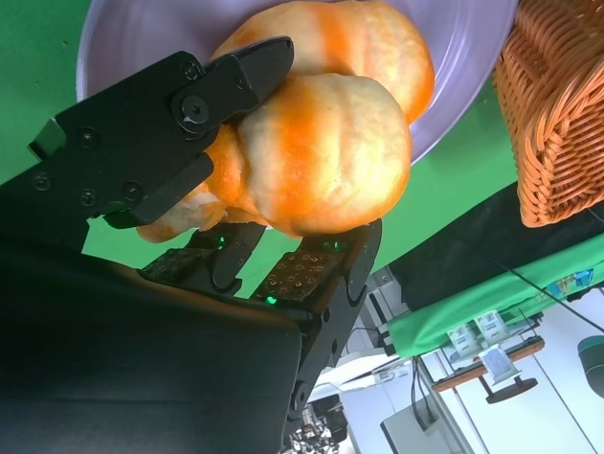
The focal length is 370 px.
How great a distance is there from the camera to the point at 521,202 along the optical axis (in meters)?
0.21

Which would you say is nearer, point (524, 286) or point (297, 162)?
point (297, 162)

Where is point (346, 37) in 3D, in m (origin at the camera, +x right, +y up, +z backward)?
(0.014, 0.060, -0.117)

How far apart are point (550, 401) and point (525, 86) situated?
75.33 inches

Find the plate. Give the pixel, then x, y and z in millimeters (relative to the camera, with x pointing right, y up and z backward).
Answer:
(148,35), at (-48, 61, -117)

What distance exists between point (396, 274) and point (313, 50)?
70.9 cm

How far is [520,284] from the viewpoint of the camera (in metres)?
0.66

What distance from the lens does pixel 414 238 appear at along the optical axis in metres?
0.44

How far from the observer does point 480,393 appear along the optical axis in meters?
1.69

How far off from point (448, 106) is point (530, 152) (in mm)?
66

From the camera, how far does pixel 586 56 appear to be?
0.13 meters

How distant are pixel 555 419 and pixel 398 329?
135.4 cm

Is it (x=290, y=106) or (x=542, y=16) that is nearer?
(x=290, y=106)

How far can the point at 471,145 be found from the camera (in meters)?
0.30

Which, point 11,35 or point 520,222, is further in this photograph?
point 520,222

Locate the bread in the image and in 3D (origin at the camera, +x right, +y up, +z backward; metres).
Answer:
[320,150], at (0.005, 0.020, -0.096)

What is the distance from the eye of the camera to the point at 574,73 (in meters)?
0.13

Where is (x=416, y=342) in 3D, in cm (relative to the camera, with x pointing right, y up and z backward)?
(22.4, -22.5, -72.3)

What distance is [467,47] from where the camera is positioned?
18.2 centimetres
